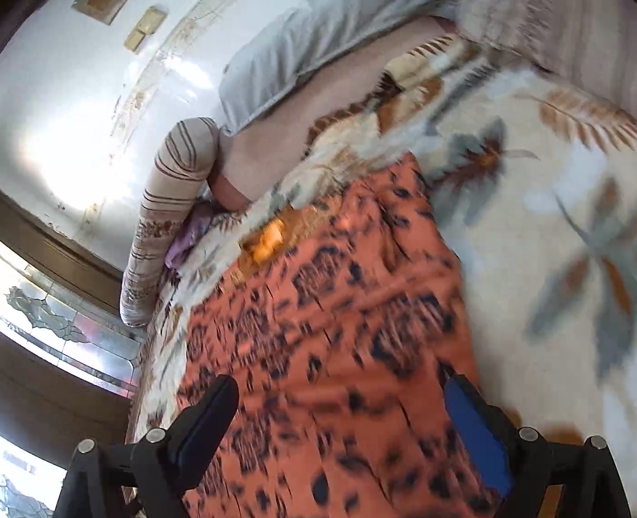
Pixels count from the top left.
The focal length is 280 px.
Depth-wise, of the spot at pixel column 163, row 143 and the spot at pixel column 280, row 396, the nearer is the spot at pixel column 280, row 396.
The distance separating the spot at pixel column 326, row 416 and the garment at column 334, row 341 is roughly 7 cm.
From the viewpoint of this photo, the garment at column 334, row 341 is 26 cm away.
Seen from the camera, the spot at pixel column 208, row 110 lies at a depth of 80 cm.
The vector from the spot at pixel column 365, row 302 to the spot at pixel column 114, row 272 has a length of 143 cm.
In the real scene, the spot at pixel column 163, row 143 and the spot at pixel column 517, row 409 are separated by 76 cm, point to point.
